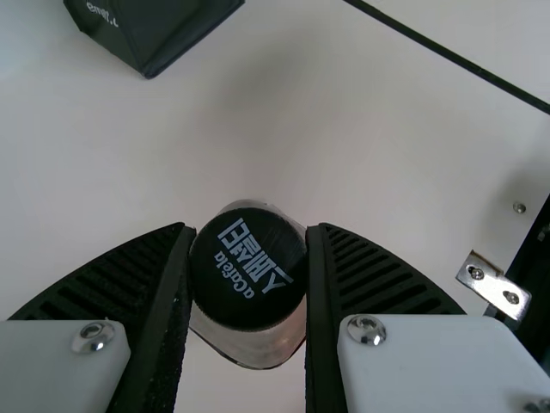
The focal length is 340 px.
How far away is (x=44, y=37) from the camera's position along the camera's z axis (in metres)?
0.423

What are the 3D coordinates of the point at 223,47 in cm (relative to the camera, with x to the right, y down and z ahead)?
(-6.9, -20.4, 44.5)

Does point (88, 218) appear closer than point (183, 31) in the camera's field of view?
Yes

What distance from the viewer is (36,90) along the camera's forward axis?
412mm

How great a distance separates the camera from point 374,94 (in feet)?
1.390

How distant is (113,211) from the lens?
35.9 cm

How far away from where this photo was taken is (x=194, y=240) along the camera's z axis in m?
0.113

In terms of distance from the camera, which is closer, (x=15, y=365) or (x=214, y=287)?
(x=15, y=365)

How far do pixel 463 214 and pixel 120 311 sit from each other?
37.9 cm

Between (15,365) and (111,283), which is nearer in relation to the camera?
(15,365)

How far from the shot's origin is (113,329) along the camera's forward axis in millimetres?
69

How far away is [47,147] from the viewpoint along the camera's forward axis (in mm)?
384

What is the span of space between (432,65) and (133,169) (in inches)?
15.85

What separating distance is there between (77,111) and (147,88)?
8.7 centimetres

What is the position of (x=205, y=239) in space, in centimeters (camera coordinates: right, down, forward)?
(-2.3, 1.3, 11.1)

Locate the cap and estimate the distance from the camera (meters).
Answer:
(248, 267), 0.107 meters

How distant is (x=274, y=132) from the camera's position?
399 millimetres

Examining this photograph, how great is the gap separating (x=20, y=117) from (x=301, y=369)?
16.80 inches
